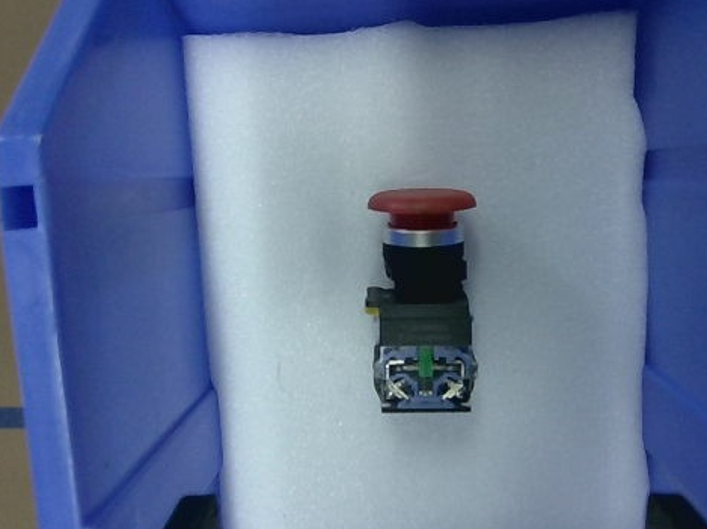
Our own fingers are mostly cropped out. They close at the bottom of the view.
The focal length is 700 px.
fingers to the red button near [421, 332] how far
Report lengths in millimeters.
roughly 89 millimeters
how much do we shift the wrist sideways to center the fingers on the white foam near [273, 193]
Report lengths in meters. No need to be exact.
0.06 meters left
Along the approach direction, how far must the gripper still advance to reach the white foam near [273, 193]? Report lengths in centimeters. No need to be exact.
roughly 12 centimeters
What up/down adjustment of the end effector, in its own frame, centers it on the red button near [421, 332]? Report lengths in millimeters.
22 millimeters up
